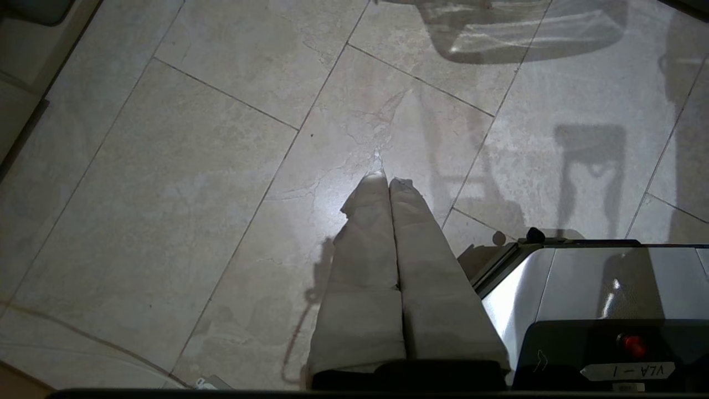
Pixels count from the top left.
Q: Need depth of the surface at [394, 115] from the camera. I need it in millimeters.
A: Approximately 726 mm.
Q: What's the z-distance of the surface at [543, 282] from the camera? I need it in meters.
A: Approximately 0.449 m.
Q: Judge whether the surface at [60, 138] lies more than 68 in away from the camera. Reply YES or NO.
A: NO.
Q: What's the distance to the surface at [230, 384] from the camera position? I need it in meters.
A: Approximately 0.703 m.
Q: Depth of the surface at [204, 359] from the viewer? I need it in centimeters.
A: Approximately 69.0 cm.
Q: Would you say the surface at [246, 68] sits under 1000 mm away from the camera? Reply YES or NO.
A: YES.
